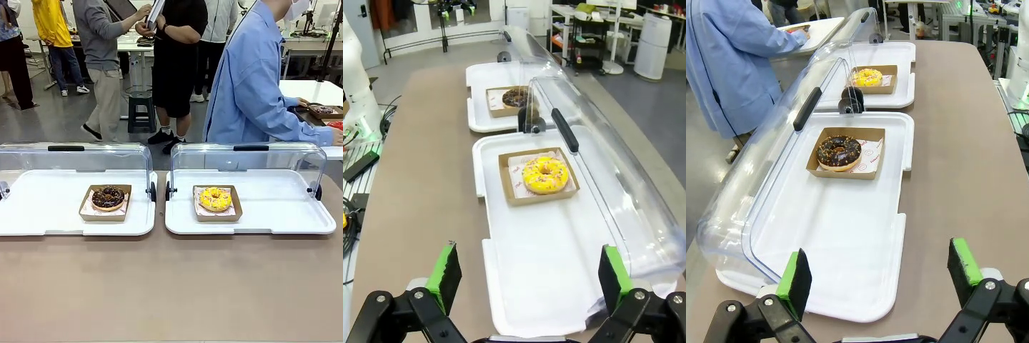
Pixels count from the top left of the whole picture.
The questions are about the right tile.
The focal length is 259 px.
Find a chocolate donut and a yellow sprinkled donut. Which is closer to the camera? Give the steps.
Chocolate donut: at (839, 151), depth: about 52.8 cm
Yellow sprinkled donut: at (866, 76), depth: about 72.8 cm
Comparison: 52.8 < 72.8
Answer: chocolate donut
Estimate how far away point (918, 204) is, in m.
0.451
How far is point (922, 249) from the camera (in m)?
0.393
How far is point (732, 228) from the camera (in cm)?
26.1
